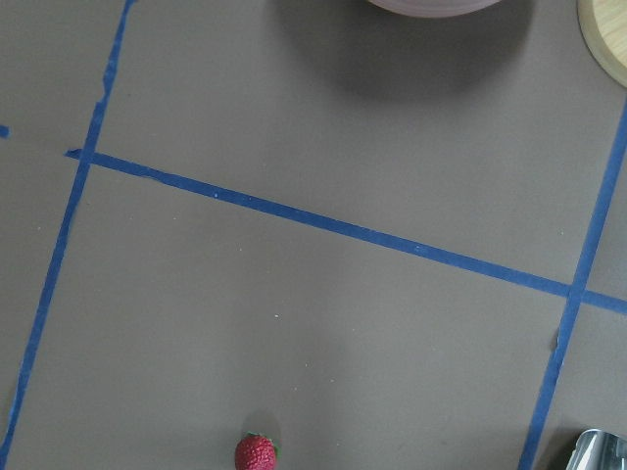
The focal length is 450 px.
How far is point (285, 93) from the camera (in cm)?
35.7
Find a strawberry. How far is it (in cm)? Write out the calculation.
Location: (256, 452)
Edge pixels: (235, 451), (277, 451)
Apparent size = 277 - 235 = 42 px
Real size ≈ 3.2 cm
Distance from the camera = focal length × real size / apparent size = 450 × 3.2 / 42 = 34.3 cm
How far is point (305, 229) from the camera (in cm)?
35.5
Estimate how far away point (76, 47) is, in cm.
37.1
